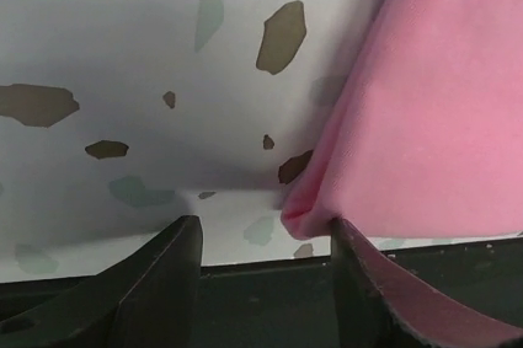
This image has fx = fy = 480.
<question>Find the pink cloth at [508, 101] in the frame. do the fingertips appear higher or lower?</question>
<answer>lower</answer>
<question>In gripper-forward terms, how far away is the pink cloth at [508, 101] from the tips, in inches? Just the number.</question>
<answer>1.4</answer>
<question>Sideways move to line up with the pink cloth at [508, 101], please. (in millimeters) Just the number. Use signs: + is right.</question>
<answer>80</answer>
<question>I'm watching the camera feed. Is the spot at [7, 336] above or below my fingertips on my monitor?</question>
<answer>below</answer>
